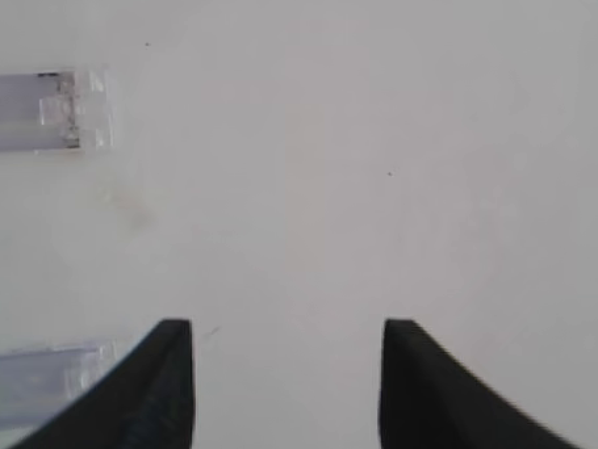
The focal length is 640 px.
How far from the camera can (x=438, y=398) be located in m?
0.09

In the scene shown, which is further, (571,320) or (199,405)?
(571,320)

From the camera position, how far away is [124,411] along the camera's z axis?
83 millimetres

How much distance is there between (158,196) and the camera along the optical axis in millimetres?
300

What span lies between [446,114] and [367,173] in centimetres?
5.0

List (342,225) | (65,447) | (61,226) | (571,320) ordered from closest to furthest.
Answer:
(65,447) < (61,226) < (342,225) < (571,320)

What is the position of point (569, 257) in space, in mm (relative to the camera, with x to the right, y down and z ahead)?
(141, 18, 340)

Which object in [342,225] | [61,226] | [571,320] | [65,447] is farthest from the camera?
[571,320]

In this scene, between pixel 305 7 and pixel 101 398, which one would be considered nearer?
pixel 101 398

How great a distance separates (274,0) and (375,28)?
0.05 metres

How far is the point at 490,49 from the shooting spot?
0.32 metres

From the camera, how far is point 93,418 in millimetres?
82

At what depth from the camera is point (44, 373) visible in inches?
11.67

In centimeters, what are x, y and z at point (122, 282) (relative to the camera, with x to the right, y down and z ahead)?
(-8.3, 2.8, 30.0)

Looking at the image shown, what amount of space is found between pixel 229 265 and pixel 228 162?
0.164ft

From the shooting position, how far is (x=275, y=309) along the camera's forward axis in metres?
0.31

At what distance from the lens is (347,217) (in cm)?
31.7

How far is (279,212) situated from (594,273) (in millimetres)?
171

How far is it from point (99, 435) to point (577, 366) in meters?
0.32

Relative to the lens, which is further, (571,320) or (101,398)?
(571,320)

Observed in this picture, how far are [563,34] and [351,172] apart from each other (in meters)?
0.13

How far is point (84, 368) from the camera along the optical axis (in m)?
0.30

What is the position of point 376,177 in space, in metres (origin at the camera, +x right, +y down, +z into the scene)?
(0.038, -0.023, 0.318)
